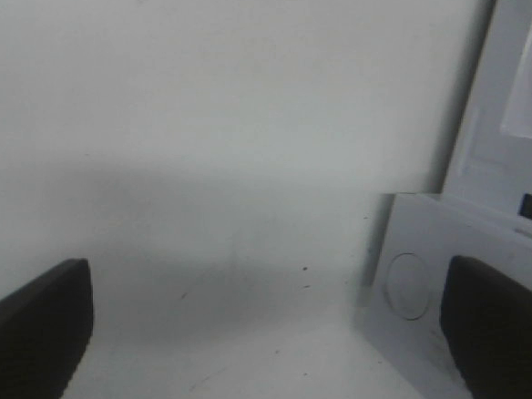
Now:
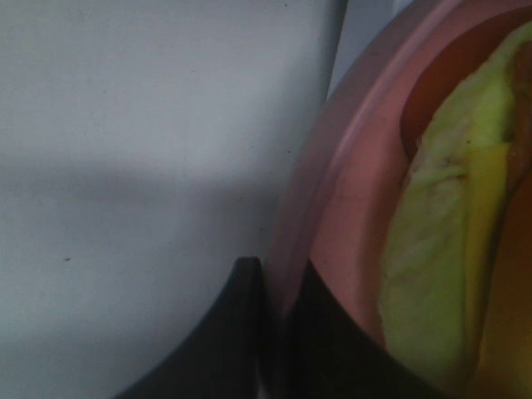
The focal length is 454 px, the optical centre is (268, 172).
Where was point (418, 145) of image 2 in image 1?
out of view
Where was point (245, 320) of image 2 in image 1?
on the gripper
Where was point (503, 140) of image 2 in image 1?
out of view
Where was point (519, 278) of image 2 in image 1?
out of view
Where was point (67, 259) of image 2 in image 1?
out of view
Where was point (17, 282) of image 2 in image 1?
[336, 2]
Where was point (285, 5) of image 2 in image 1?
out of view
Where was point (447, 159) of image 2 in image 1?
out of view
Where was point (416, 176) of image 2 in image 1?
out of view
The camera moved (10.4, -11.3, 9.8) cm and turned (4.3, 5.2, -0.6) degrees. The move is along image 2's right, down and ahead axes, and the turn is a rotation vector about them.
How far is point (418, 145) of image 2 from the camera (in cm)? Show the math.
In image 1: out of view, so can't triangulate
Depth by eye ≈ 12.0 cm
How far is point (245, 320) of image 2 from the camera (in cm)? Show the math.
In image 1: it moves with the camera, so can't triangulate
Depth by eye ≈ 8.5 cm
